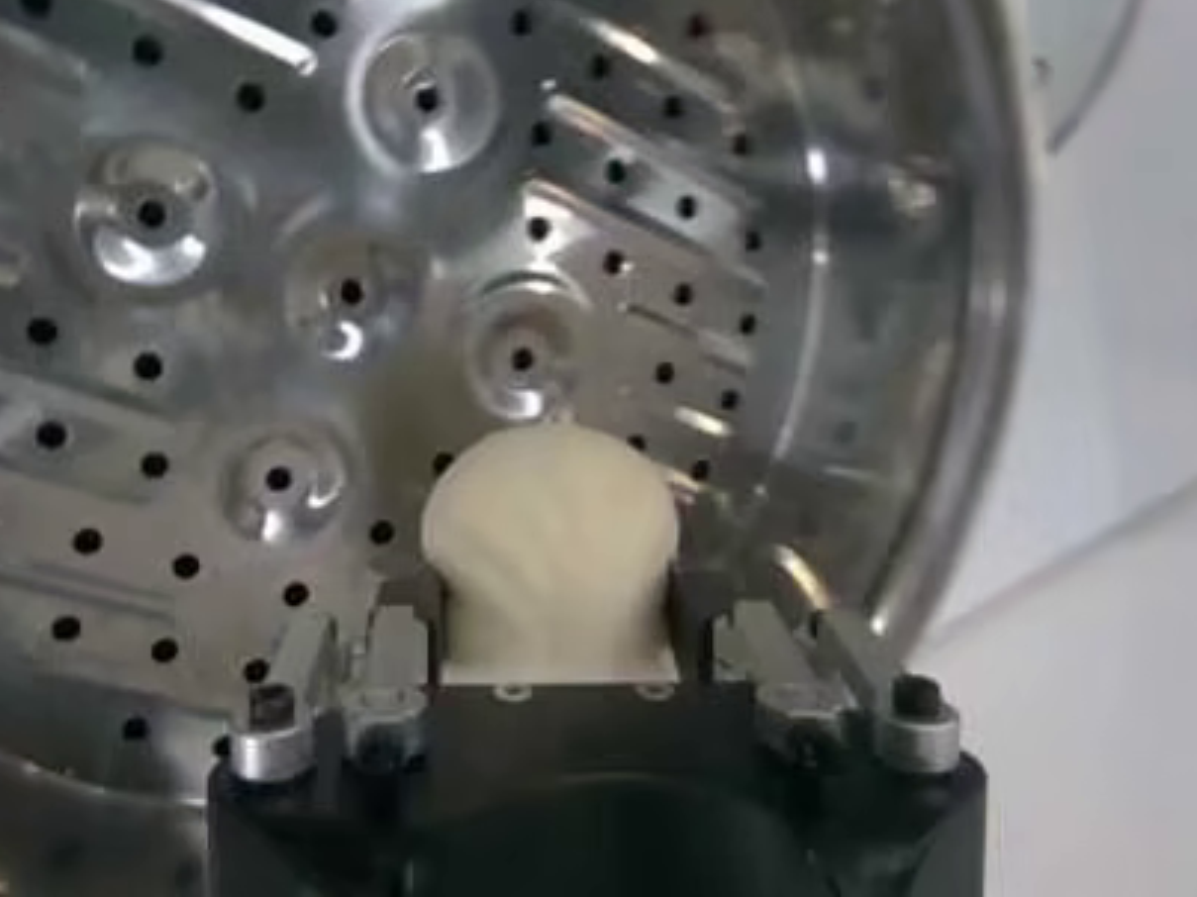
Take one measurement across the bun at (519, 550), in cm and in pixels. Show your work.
Real span ≈ 6.1 cm
Edges: (423, 550), (678, 550)
Apparent span = 678 − 423 = 255 px
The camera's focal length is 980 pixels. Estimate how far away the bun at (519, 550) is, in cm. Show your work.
Depth = focal length × real span ÷ apparent span = 980 × 6.1 ÷ 255 = 23.4 cm
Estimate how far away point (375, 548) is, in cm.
26.5
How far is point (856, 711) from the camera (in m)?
0.16
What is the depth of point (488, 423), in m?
0.27
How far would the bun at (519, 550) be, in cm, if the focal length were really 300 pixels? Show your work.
Depth = focal length × real span ÷ apparent span = 300 × 6.1 ÷ 255 = 7.2 cm
